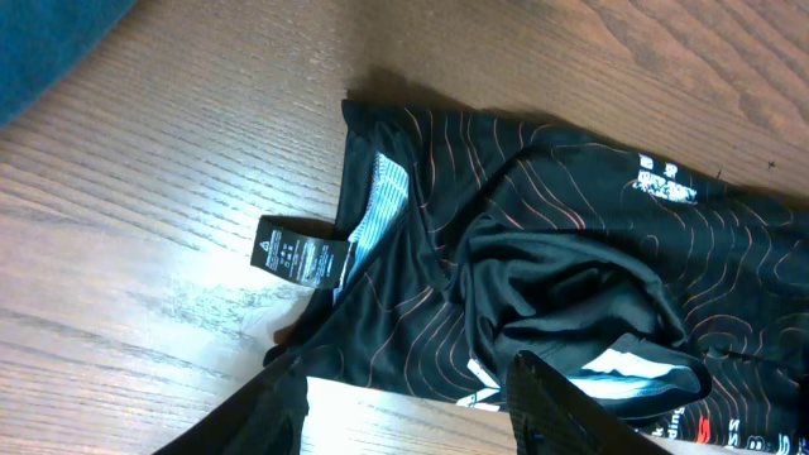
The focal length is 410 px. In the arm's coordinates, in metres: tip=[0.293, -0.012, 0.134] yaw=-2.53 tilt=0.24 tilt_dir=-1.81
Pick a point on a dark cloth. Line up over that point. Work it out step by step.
Dark cloth: pixel (52, 29)
Going straight down, the gripper lands at: (361, 216)
Offset right in the picture: about -0.107 m
Offset up in the picture: about 0.084 m
Picture right, in the arm's axes = (cos(yaw), sin(yaw)) = (cos(-2.53), sin(-2.53)) = (-0.819, -0.574)
Picture up, in the arm's axes = (-sin(yaw), cos(yaw)) = (0.574, -0.819)
Move = offset right * picture right + offset up * picture up = -0.107 * (-0.819, -0.574) + 0.084 * (0.574, -0.819) = (0.136, -0.007) m
Goal = tip + move = (0.293, -0.012) + (0.136, -0.007) = (0.429, -0.019) m
Length of the move = sqrt(0.136^2 + (-0.007)^2) = 0.136 m
Lined up to begin with (within 0.02 m)? 0.136 >= 0.02, so no
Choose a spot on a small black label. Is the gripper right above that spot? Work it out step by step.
Small black label: pixel (307, 259)
Going straight down, the gripper lands at: (361, 216)
Offset right in the picture: about -0.030 m
Offset up in the picture: about -0.023 m
Picture right, in the arm's axes = (cos(yaw), sin(yaw)) = (cos(-2.53), sin(-2.53)) = (-0.819, -0.574)
Picture up, in the arm's axes = (-sin(yaw), cos(yaw)) = (0.574, -0.819)
Move = offset right * picture right + offset up * picture up = -0.030 * (-0.819, -0.574) + (-0.023) * (0.574, -0.819) = (0.011, 0.036) m
Goal = tip + move = (0.293, -0.012) + (0.011, 0.036) = (0.304, 0.024) m
Length of the move = sqrt(0.011^2 + 0.036^2) = 0.038 m
Lined up (within 0.02 m)? 0.038 >= 0.02, so no
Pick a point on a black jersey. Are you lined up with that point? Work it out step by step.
Black jersey: pixel (554, 247)
Going straight down, the gripper lands at: (361, 216)
Offset right in the picture: about 0.110 m
Offset up in the picture: about -0.020 m
Picture right, in the arm's axes = (cos(yaw), sin(yaw)) = (cos(-2.53), sin(-2.53)) = (-0.819, -0.574)
Picture up, in the arm's axes = (-sin(yaw), cos(yaw)) = (0.574, -0.819)
Move = offset right * picture right + offset up * picture up = 0.110 * (-0.819, -0.574) + (-0.020) * (0.574, -0.819) = (-0.102, -0.047) m
Goal = tip + move = (0.293, -0.012) + (-0.102, -0.047) = (0.191, -0.059) m
Length of the move = sqrt((-0.102)^2 + (-0.047)^2) = 0.112 m
Lined up (within 0.02 m)? 0.112 >= 0.02, so no
